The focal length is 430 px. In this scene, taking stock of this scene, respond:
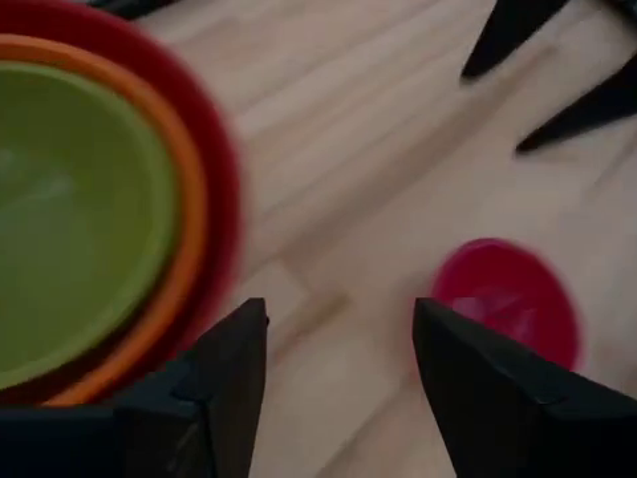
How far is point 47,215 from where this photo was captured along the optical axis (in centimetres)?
26.2

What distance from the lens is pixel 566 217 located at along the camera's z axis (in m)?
0.432

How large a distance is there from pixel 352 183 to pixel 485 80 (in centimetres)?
21.6

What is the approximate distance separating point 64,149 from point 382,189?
0.826 feet

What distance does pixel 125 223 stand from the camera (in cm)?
25.4

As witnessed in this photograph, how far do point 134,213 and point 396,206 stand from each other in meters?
0.225

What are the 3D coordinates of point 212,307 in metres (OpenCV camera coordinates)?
(-0.055, 0.036, 0.224)

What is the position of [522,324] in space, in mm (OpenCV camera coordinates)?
(162, 68, 344)

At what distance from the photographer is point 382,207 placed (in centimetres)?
38.4

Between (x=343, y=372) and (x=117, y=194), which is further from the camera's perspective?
(x=343, y=372)

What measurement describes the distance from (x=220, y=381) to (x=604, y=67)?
25.31 inches

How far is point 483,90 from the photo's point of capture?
0.470m

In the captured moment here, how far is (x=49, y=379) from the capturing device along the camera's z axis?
0.203m

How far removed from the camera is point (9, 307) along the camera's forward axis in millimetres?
233

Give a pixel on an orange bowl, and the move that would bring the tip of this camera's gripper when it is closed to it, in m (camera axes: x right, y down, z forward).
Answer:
(187,173), offset (-0.083, -0.058, 0.138)

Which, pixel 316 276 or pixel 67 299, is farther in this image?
pixel 316 276

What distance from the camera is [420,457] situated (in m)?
0.315

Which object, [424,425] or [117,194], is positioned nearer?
[117,194]
